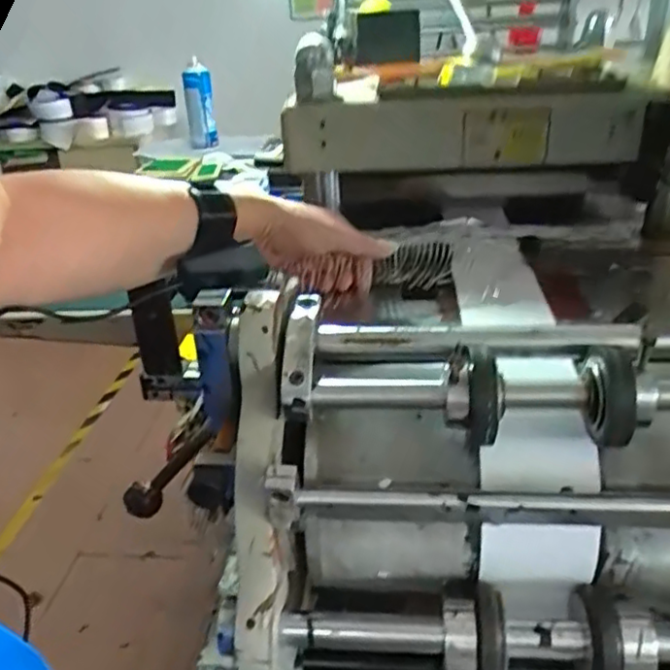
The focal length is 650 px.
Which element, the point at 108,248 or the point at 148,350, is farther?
the point at 148,350

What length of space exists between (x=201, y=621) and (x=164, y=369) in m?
1.173

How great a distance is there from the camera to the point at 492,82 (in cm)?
70.9

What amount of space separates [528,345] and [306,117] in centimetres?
37.7

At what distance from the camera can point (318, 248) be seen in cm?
57.4

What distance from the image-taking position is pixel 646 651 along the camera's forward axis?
0.426 m

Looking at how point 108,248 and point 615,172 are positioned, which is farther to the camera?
point 615,172

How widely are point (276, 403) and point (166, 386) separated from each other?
262 mm

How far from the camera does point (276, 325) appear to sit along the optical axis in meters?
0.447

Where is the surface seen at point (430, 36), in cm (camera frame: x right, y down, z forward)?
(16.8, -52.4, 114.8)

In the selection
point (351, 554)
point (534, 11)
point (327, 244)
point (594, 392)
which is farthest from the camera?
point (534, 11)

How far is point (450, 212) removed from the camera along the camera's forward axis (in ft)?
2.744

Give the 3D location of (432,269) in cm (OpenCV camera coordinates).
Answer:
(9.7, -6.5, 65.0)

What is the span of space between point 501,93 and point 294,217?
0.913 ft

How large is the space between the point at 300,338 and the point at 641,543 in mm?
269

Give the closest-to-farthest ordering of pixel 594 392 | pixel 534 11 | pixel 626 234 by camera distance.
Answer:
pixel 594 392, pixel 626 234, pixel 534 11

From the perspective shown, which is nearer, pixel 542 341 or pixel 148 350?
pixel 542 341

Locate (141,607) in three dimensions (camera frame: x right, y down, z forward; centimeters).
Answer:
(-49.5, 69.7, 167.2)

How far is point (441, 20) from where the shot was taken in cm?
108.4

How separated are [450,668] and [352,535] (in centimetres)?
10.7

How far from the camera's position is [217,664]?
1.930ft

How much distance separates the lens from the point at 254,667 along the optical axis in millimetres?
419

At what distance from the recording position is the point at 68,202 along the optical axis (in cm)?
45.4
